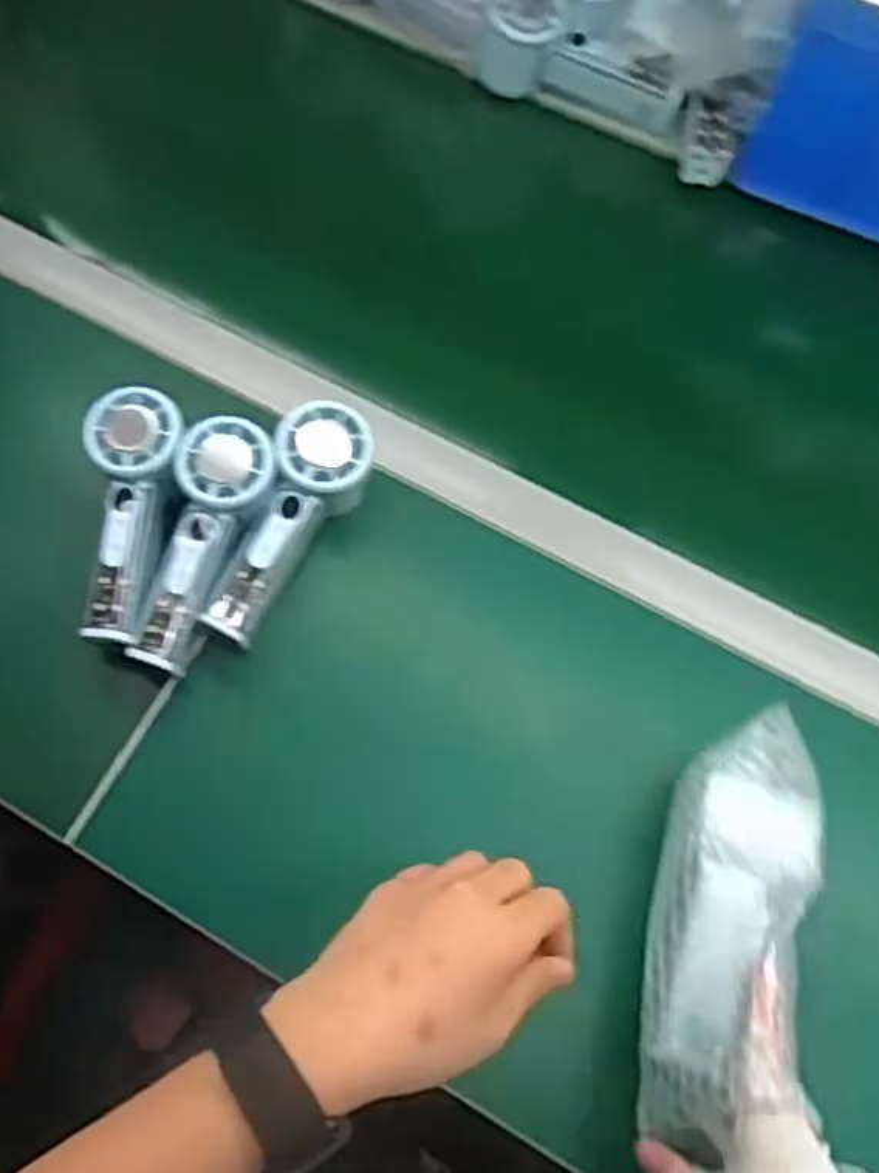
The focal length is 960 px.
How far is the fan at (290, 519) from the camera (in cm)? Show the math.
Endpoints: (342, 403), (243, 649)
Physical size ≈ 16.3 cm
Size in pixels = √((342 − 243)² + (649 − 403)²) = 265 px
Depth = focal length × physical size ÷ size in pixels = 960 × 16.3 ÷ 265 = 59.0 cm
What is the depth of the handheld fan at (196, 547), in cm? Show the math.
Endpoints: (247, 419), (134, 659)
Physical size ≈ 15.9 cm
Size in pixels = √((247 − 134)² + (659 − 419)²) = 265 px
Depth = focal length × physical size ÷ size in pixels = 960 × 15.9 ÷ 265 = 57.6 cm
